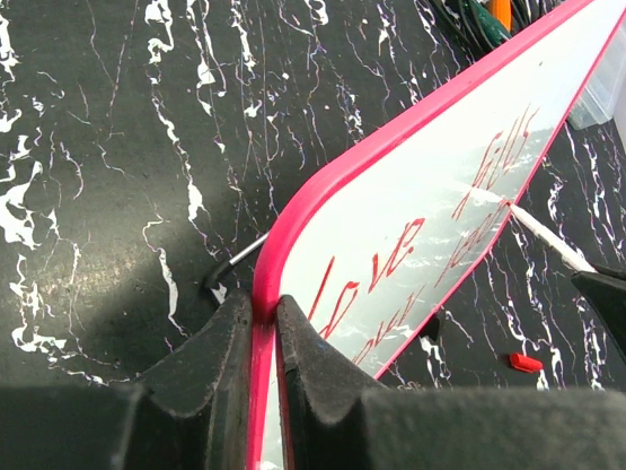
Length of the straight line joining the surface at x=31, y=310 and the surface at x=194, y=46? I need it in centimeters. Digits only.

24.1

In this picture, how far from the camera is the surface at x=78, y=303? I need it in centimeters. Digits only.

30.3

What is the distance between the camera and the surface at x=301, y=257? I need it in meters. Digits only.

0.138

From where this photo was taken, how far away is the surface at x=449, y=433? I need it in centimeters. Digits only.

3.2

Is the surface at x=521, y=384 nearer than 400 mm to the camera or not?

nope

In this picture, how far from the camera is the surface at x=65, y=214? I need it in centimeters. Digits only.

31.0

